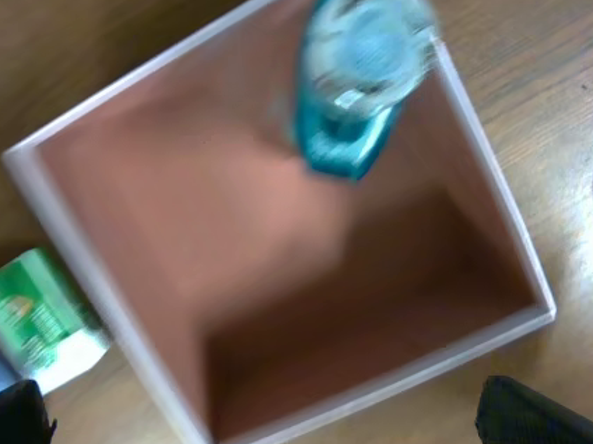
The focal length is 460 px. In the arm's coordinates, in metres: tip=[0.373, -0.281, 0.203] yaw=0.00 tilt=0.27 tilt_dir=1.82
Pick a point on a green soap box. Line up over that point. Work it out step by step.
Green soap box: pixel (35, 317)
Where the gripper would land: (290, 233)
Offset right in the picture: about -0.167 m
Offset up in the picture: about -0.056 m
Picture right, in the arm's axes = (cos(yaw), sin(yaw)) = (cos(0.00), sin(0.00)) = (1.000, 0.000)
Picture up, in the arm's axes = (-sin(yaw), cos(yaw)) = (0.000, 1.000)
Move = offset right * picture right + offset up * picture up = -0.167 * (1.000, 0.000) + (-0.056) * (0.000, 1.000) = (-0.167, -0.056) m
Target = tip + move = (0.373, -0.281) + (-0.167, -0.056) = (0.206, -0.337) m
Length of the move = sqrt((-0.167)^2 + (-0.056)^2) = 0.176 m
Already lined up (within 0.02 m)? 0.176 >= 0.02, so no
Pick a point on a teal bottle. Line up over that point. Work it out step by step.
Teal bottle: pixel (365, 59)
Where the gripper would land: (290, 233)
Offset right in the picture: about 0.022 m
Offset up in the picture: about 0.075 m
Picture right, in the arm's axes = (cos(yaw), sin(yaw)) = (cos(0.00), sin(0.00)) = (1.000, 0.000)
Picture up, in the arm's axes = (-sin(yaw), cos(yaw)) = (0.000, 1.000)
Move = offset right * picture right + offset up * picture up = 0.022 * (1.000, 0.000) + 0.075 * (0.000, 1.000) = (0.022, 0.075) m
Target = tip + move = (0.373, -0.281) + (0.022, 0.075) = (0.395, -0.206) m
Length of the move = sqrt(0.022^2 + 0.075^2) = 0.078 m
Already lined up (within 0.02 m)? 0.078 >= 0.02, so no
